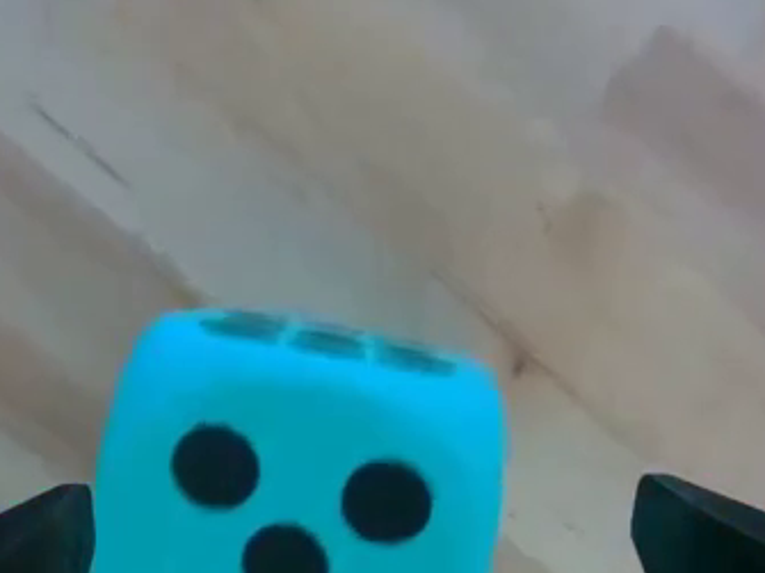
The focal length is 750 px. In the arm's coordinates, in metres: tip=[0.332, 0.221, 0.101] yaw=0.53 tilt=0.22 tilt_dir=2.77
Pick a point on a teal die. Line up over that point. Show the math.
Teal die: pixel (298, 494)
Where the gripper would land: (393, 464)
Error right in the picture ≈ -0.018 m
Error up in the picture ≈ -0.007 m
Picture right, in the arm's axes = (cos(yaw), sin(yaw)) = (cos(0.53), sin(0.53)) = (0.863, 0.506)
Picture up, in the arm's axes = (-sin(yaw), cos(yaw)) = (-0.506, 0.863)
Move = error right × picture right + error up × picture up = -0.018 × (0.863, 0.506) + (-0.007) × (-0.506, 0.863) = (-0.012, -0.015) m
New position = tip + move = (0.332, 0.221) + (-0.012, -0.015) = (0.320, 0.206) m
Length of the move = √((-0.012)² + (-0.015)²) = 0.019 m
Lined up before the move (within 0.02 m)? 0.019 < 0.02, so yes
